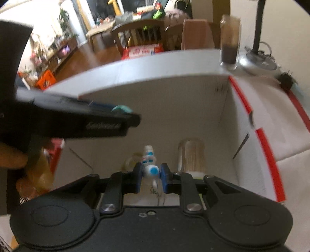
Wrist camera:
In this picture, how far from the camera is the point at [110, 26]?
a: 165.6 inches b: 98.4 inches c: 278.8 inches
b
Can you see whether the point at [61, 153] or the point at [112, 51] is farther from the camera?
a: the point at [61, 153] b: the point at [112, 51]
b
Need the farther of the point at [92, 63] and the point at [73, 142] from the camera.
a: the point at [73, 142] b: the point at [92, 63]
b
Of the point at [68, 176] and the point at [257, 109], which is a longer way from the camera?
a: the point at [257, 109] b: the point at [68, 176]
a
